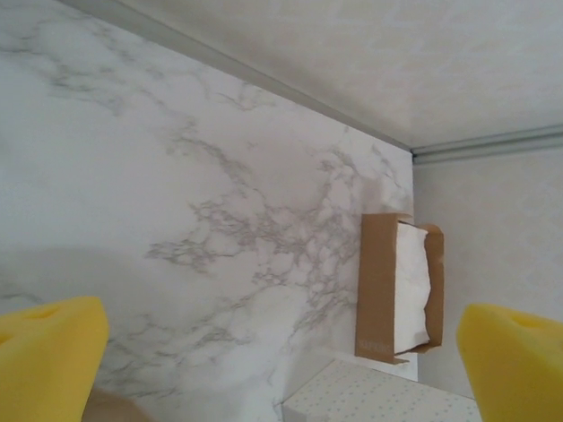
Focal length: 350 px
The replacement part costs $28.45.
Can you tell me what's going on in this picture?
A tilted view shows a white marble-patterned surface with an open brown cardboard box holding something white, a pale dotted object beside it, and yellow gripper fingers at the lower edges.
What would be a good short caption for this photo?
Open cardboard box on a marble-patterned surface
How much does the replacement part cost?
The replacement part costs $28.45.
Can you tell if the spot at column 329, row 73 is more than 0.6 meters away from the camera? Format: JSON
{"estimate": false}
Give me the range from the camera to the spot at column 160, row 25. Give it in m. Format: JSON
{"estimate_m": 0.28}
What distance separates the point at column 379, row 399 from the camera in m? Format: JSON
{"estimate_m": 0.36}
